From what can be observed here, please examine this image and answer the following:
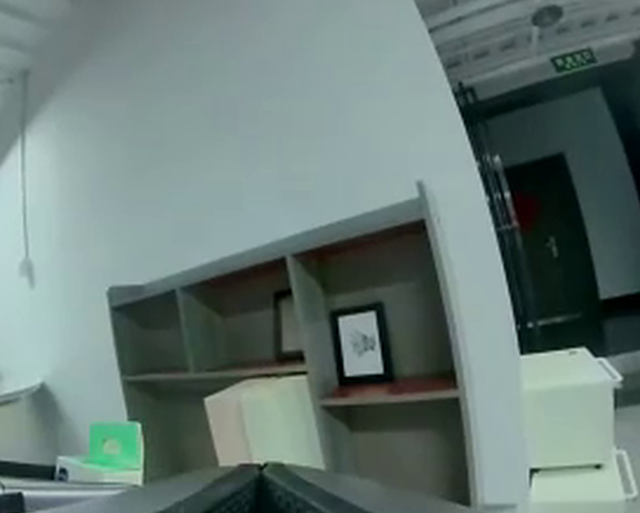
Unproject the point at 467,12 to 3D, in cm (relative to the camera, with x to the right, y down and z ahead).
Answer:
(92.6, -148.9, 194.3)

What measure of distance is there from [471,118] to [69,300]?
3.33 meters

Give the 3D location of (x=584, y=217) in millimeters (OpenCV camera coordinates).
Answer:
(2591, -412, 3156)

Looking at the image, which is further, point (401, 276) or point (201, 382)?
point (201, 382)

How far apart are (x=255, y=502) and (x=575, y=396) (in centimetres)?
111.4

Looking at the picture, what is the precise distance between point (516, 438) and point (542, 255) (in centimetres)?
357.5

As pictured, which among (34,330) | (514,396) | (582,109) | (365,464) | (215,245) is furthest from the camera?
(582,109)

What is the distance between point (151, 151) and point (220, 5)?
48.6 centimetres

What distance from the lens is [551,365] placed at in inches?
42.62

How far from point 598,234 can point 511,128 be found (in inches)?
52.40

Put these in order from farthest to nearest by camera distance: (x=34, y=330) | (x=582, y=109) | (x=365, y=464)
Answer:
(x=582, y=109), (x=34, y=330), (x=365, y=464)

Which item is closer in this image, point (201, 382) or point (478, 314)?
point (478, 314)

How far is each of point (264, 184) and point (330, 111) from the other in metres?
0.22

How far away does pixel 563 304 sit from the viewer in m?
3.41

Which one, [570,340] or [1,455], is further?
[570,340]

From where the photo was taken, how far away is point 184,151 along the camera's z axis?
943 millimetres

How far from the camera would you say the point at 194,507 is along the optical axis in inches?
2.86

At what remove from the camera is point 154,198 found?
99.3cm

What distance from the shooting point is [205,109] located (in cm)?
91.5

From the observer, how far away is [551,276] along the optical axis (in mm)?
3480

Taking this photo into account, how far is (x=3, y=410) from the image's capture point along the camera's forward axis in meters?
0.94

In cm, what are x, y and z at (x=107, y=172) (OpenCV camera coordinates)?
(-74.3, -31.0, 111.3)

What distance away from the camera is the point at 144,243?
1.00 m
